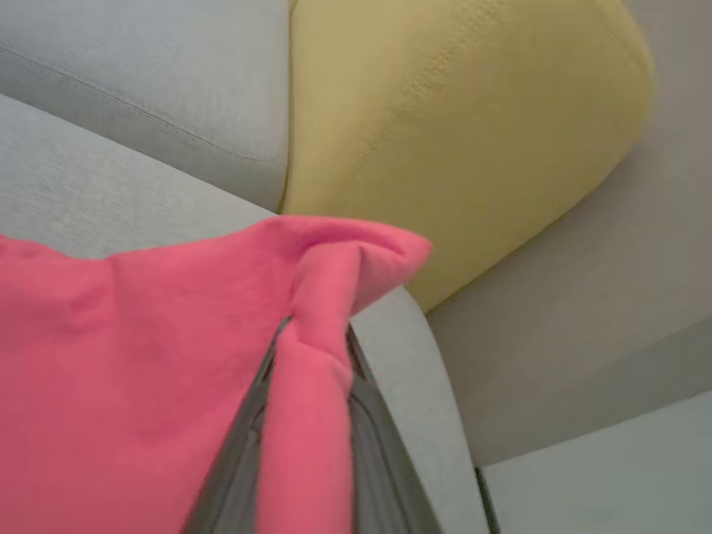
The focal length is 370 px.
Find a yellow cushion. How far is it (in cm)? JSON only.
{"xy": [427, 110], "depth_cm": 36.4}
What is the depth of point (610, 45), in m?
0.33
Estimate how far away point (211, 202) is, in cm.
33.5
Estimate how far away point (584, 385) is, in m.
0.42
